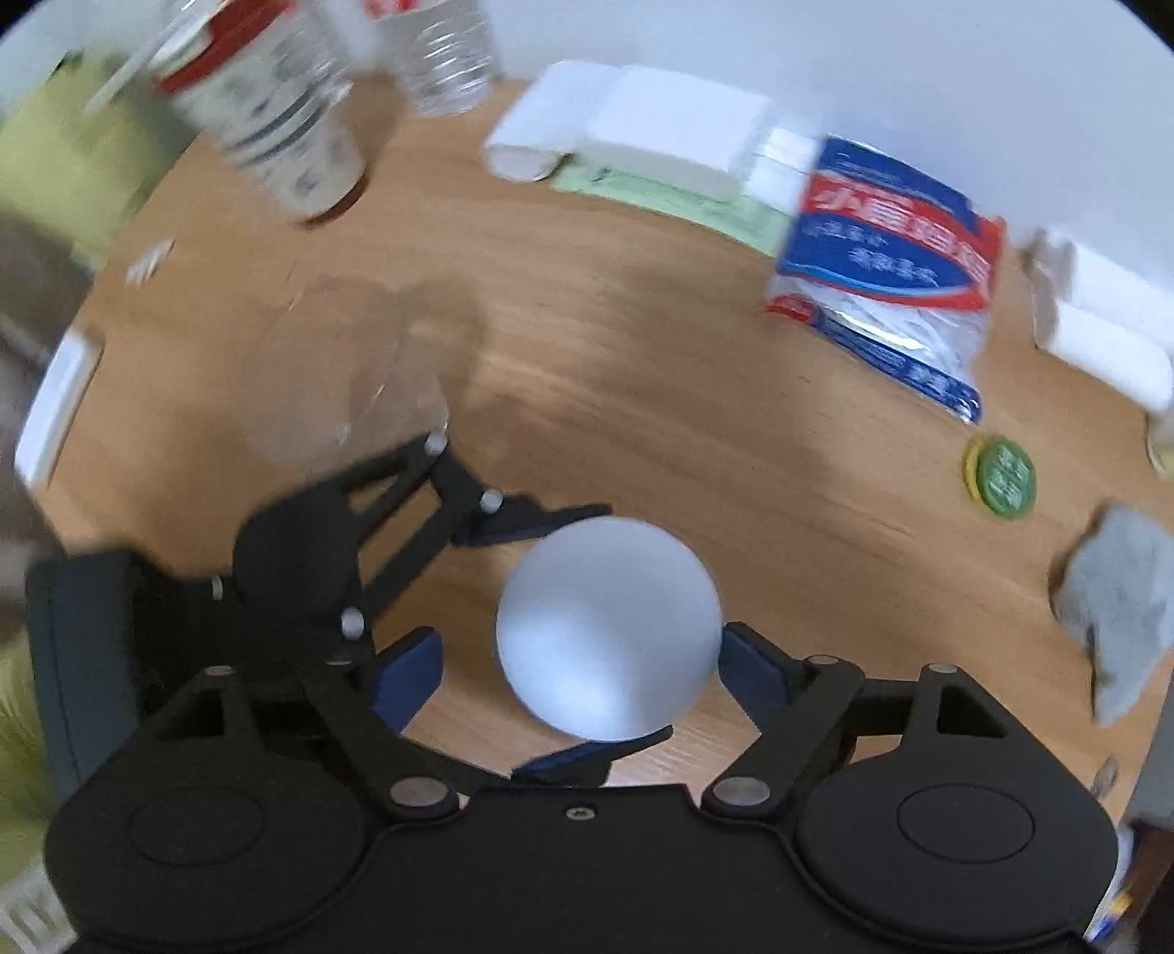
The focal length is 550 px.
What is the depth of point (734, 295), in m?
0.269
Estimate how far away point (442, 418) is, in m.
0.257
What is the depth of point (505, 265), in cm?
29.2
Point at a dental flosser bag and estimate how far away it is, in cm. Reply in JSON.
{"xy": [880, 287], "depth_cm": 22.8}
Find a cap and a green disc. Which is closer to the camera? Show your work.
Cap: at (608, 624), depth: about 13.1 cm
Green disc: at (1001, 478), depth: about 21.9 cm
Compare the depths: 13.1 < 21.9
Closer: cap
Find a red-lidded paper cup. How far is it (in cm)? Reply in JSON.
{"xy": [271, 110], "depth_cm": 21.0}
